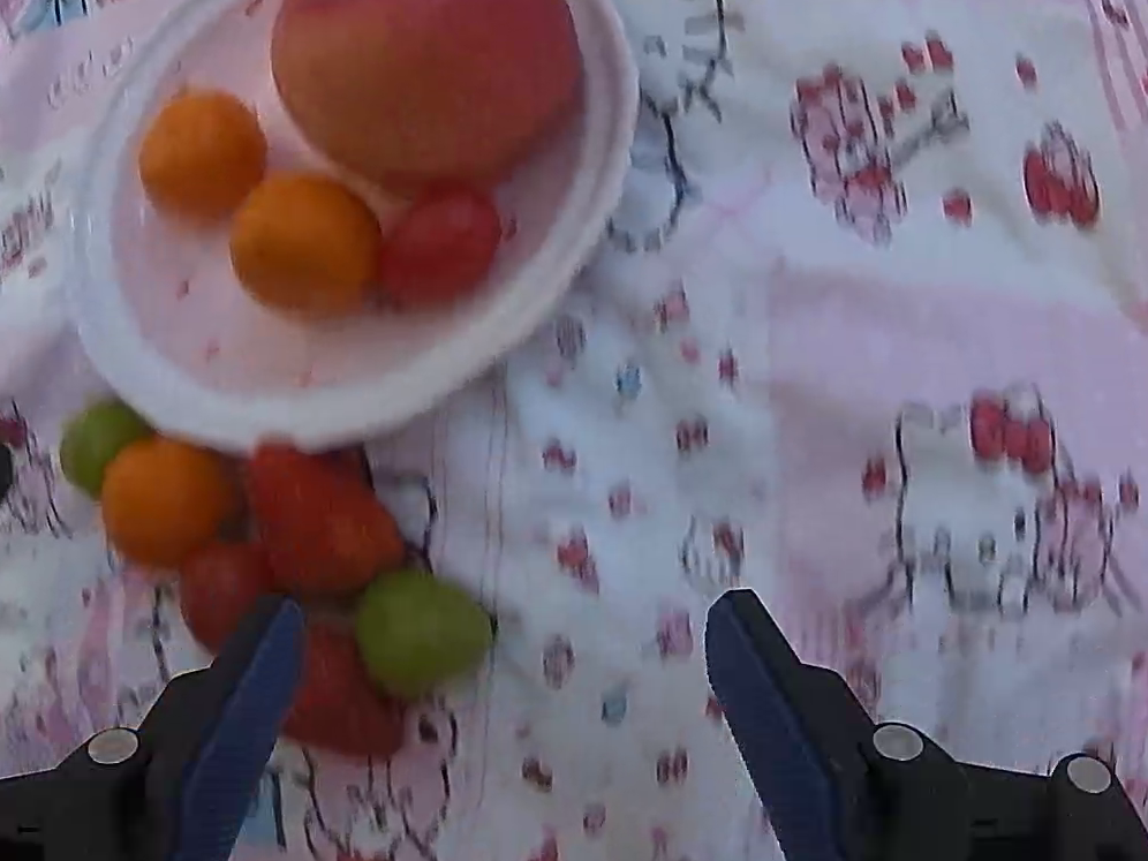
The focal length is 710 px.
will need to grip the cherry tomato located at [439, 249], how wide is it
1) 6.6 centimetres 2) 3.8 centimetres 3) 11.7 centimetres 4) 2.1 centimetres

2

Estimate the real-world distance between the strawberry located at [331, 536] and the mandarin located at [202, 156].
1) 12.5 centimetres 2) 26.6 centimetres 3) 56.2 centimetres

1

Depth estimate for the mandarin located at [202, 156], please.
1) 9.3 centimetres 2) 19.7 centimetres

2

